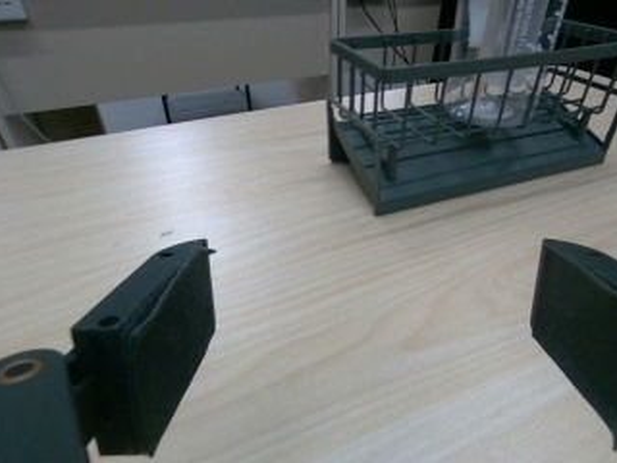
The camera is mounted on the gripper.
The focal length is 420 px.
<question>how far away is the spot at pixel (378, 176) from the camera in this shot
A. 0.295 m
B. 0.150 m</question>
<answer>A</answer>
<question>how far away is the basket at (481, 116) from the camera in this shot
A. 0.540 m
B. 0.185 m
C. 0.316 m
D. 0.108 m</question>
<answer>C</answer>
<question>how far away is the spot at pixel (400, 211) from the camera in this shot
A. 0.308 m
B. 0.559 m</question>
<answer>A</answer>
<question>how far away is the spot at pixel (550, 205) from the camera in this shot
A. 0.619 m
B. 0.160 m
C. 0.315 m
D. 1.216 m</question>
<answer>C</answer>
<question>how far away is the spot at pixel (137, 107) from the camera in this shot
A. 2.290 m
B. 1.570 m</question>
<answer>A</answer>
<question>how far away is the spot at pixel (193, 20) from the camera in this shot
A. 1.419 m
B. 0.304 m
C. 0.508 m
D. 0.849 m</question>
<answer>A</answer>
